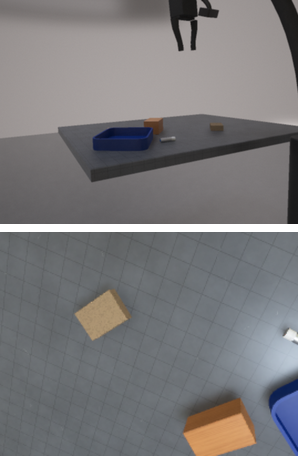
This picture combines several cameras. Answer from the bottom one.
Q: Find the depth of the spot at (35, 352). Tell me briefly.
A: The z-distance from the camera to the spot at (35, 352) is 0.477 m.
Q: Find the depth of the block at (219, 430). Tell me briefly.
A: The z-distance from the camera to the block at (219, 430) is 0.355 m.
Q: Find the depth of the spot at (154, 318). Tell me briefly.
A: The z-distance from the camera to the spot at (154, 318) is 0.397 m.
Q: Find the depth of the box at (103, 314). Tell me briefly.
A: The z-distance from the camera to the box at (103, 314) is 0.397 m.
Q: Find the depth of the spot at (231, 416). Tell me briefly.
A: The z-distance from the camera to the spot at (231, 416) is 0.345 m.
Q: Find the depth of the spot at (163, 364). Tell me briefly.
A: The z-distance from the camera to the spot at (163, 364) is 0.411 m.
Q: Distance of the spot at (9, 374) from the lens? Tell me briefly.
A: From where the picture was taken, the spot at (9, 374) is about 0.508 m away.
